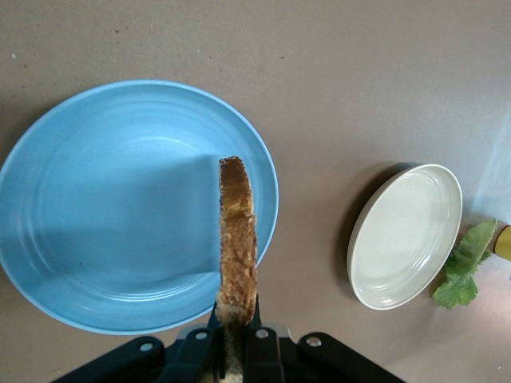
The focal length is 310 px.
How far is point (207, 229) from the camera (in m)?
0.271
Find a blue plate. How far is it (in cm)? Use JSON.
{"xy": [96, 215], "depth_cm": 22.6}
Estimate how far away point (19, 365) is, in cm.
24.1
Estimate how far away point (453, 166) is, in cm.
42.9
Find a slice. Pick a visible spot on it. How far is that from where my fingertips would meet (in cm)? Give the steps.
Where the fingertips would meet: pixel (238, 311), depth ~ 16.4 cm
Slice: pixel (237, 254), depth ~ 11.7 cm
Forward = object depth - fingertip depth = 11.7 - 16.4 = -4.7 cm
Right of the fingertips ~ 0.3 cm
Down from the fingertips ~ -4.0 cm
Total distance = sqrt(forward**2 + right**2 + down**2) = sqrt((-4.7)**2 + 0.3**2 + (-4.0)**2) = 6.2 cm
